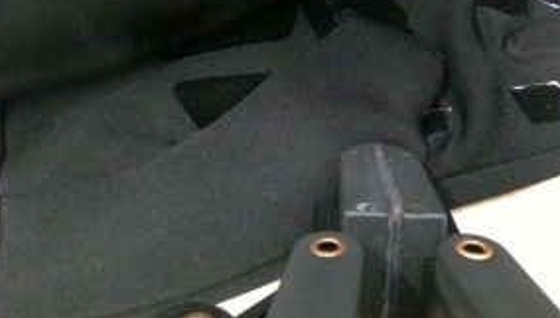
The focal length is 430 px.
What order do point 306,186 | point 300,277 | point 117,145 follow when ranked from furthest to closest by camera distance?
point 117,145, point 306,186, point 300,277

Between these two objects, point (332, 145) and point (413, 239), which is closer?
point (413, 239)

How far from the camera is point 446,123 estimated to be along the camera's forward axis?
12.3 cm

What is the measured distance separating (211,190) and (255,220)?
1.5 cm

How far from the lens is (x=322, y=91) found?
0.446 ft

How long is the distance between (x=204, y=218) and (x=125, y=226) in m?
0.020

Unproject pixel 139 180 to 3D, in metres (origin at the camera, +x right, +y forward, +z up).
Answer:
(-0.039, 0.127, -0.006)

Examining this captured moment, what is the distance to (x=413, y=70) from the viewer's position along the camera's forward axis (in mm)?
134

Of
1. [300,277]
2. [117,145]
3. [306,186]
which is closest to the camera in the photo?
[300,277]

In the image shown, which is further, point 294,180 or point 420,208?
point 294,180

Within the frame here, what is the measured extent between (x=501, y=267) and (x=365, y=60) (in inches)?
3.60

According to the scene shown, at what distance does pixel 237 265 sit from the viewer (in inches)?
4.39

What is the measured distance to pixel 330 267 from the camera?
0.064m

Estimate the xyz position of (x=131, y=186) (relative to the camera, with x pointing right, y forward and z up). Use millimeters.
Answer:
(-41, 126, -8)

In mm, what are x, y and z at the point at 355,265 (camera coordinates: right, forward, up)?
(12, 64, -16)

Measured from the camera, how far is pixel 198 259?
0.366 ft

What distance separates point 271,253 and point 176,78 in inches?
2.73

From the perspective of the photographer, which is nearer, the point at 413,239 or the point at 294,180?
the point at 413,239

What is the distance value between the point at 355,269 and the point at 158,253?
64mm

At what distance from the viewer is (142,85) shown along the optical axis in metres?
0.146

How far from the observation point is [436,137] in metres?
0.120

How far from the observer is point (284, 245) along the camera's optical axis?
113 millimetres

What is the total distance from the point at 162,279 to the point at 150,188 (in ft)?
0.089
